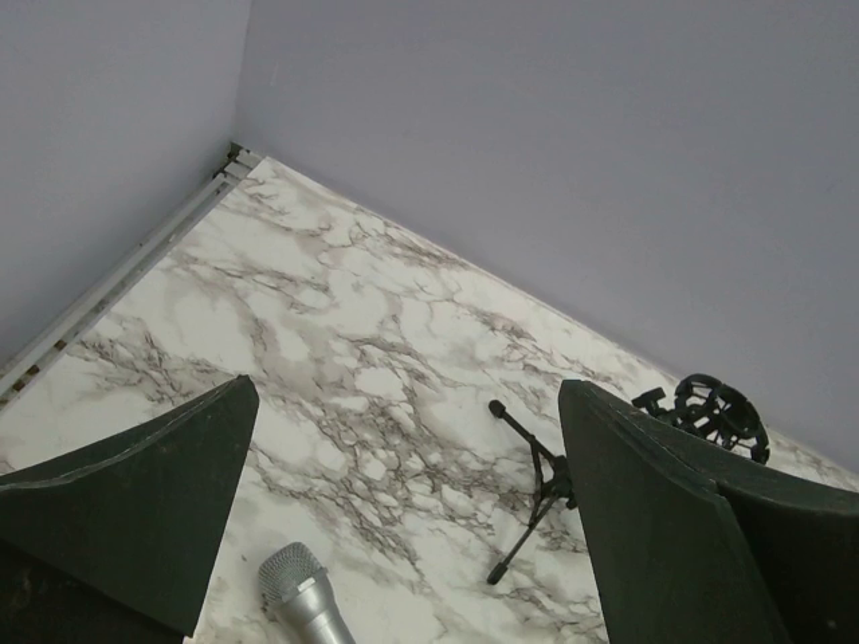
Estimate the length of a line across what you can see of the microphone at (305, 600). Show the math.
Actual span ≈ 4.3 cm
Opposite edges: (274, 613), (331, 590)
Apparent span = sqrt((331 - 274)^2 + (613 - 590)^2) = 61 px
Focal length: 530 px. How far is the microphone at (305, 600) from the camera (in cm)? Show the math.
Distance = focal length * actual span / apparent span = 530 * 4.3 / 61 = 37.4 cm
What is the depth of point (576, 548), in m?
0.552
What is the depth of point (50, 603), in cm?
6.8
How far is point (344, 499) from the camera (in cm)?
48.1
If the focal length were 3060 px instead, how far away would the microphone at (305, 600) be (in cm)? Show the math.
Distance = focal length * actual span / apparent span = 3060 * 4.3 / 61 = 215.7 cm
